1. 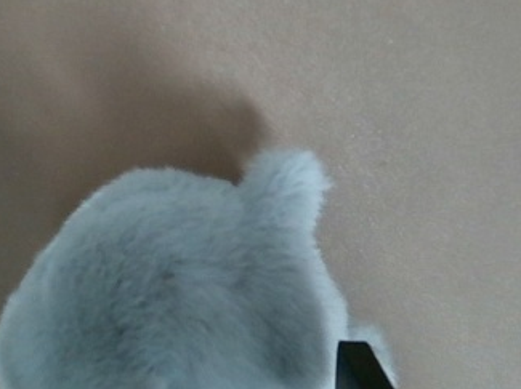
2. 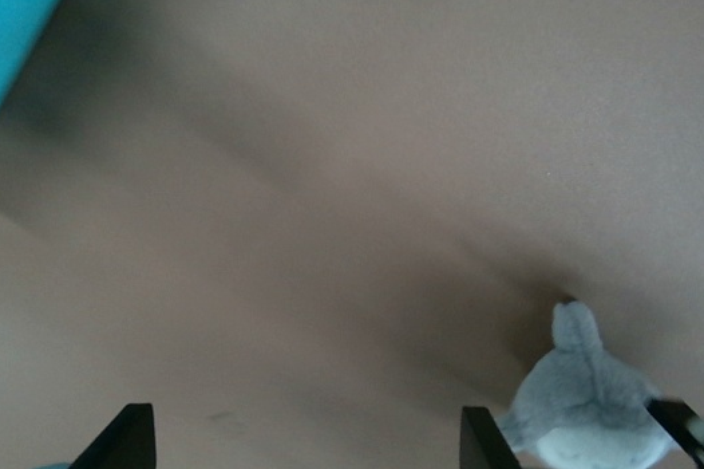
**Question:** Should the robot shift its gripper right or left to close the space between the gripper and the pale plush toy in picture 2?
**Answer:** right

